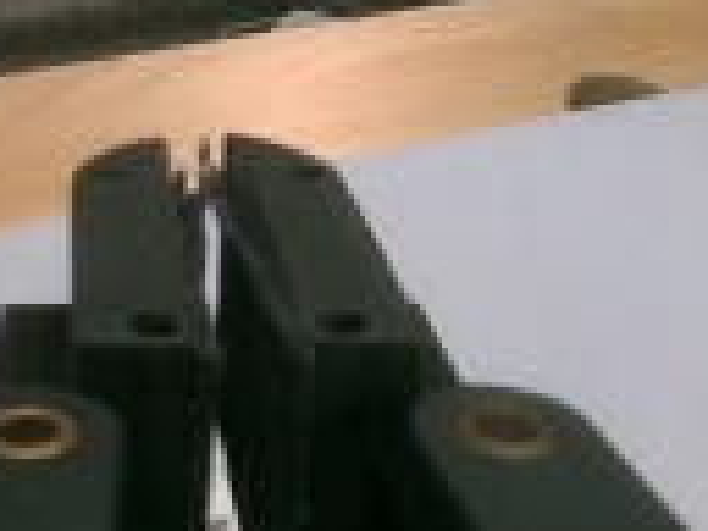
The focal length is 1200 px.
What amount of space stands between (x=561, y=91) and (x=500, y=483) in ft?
1.422

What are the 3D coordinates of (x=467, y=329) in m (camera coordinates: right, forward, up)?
(0.029, 0.350, -0.017)

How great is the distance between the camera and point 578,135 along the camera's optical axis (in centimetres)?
42.9

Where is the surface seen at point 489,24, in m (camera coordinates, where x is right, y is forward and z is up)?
(0.053, 0.514, 0.100)

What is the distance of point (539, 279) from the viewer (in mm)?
373

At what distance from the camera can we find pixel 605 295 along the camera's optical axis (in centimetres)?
37.4

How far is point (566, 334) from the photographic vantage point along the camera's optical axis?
359 millimetres

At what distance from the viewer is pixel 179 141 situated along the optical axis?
41.8 centimetres

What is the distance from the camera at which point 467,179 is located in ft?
1.310

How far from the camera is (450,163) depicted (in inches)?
15.89

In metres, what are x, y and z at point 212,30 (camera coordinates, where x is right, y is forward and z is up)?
(-0.186, 1.570, 0.310)

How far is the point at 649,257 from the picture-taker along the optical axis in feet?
1.282

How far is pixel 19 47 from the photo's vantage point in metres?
1.458
